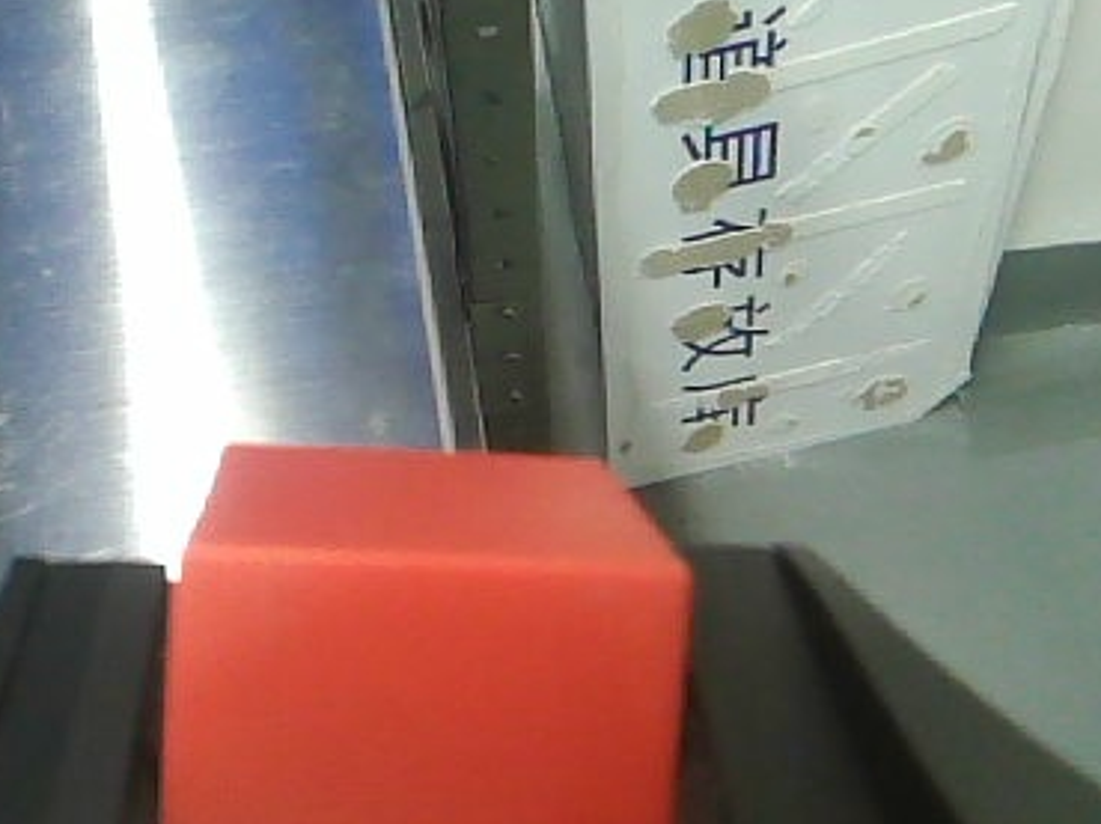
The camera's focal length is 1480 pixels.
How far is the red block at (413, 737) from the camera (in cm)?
9.0
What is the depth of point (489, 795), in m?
0.09
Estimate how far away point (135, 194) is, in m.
0.36
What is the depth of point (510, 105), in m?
0.85
